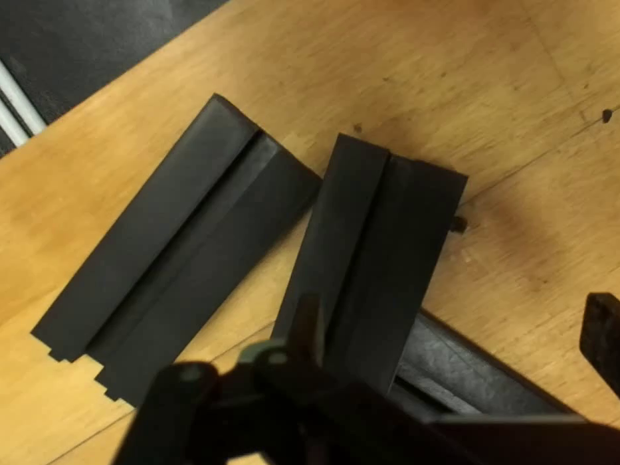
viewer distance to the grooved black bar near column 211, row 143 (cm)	22.3
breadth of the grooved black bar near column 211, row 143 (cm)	2.4
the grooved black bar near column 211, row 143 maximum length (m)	0.150
